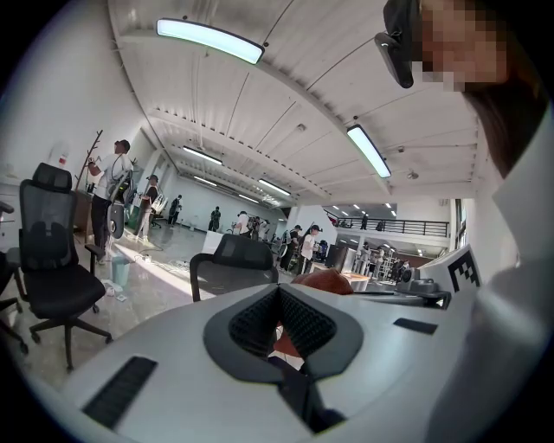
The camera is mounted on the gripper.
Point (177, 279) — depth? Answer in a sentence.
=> The camera sees point (177, 279) at a depth of 165.0 centimeters.
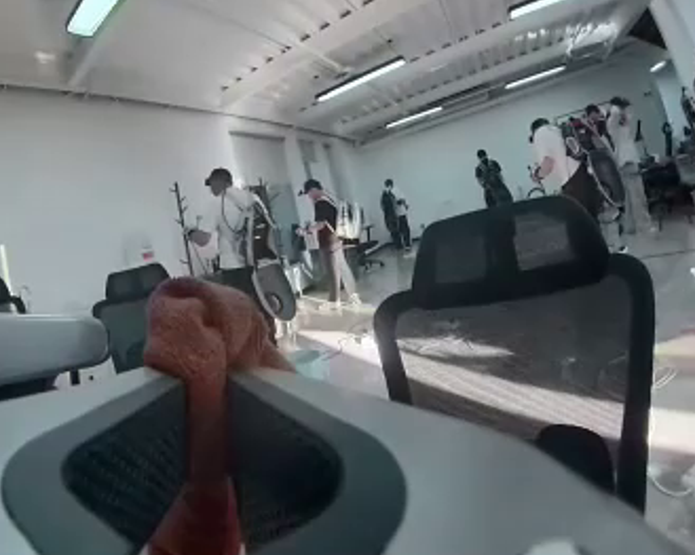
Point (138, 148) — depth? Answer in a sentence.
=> The camera sees point (138, 148) at a depth of 251.6 centimeters.
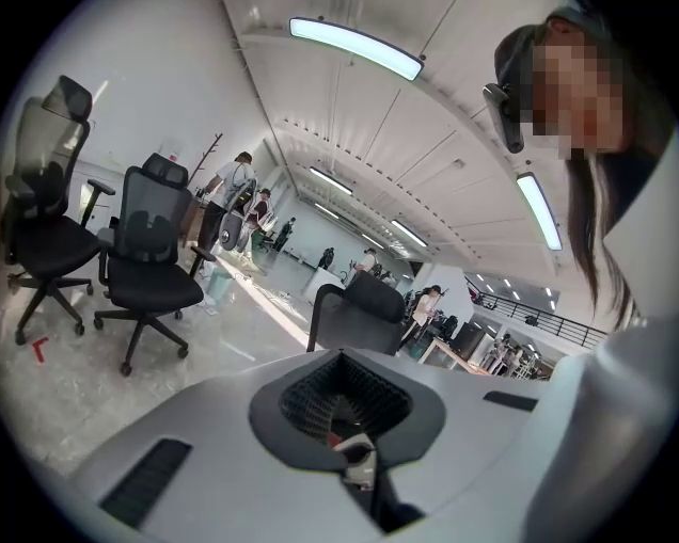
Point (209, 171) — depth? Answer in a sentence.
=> The camera sees point (209, 171) at a depth of 201.7 centimeters.
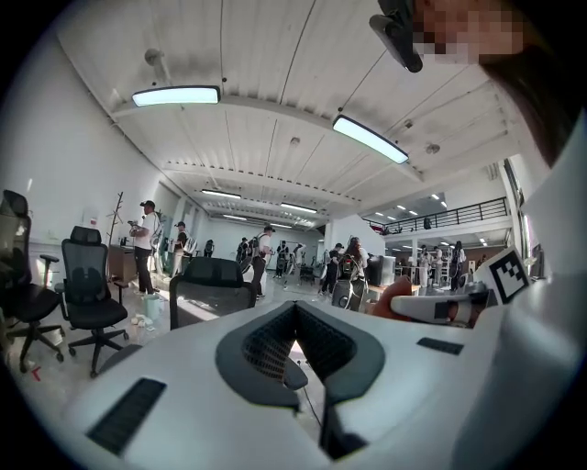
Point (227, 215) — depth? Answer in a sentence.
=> The camera sees point (227, 215) at a depth of 513.3 centimeters.
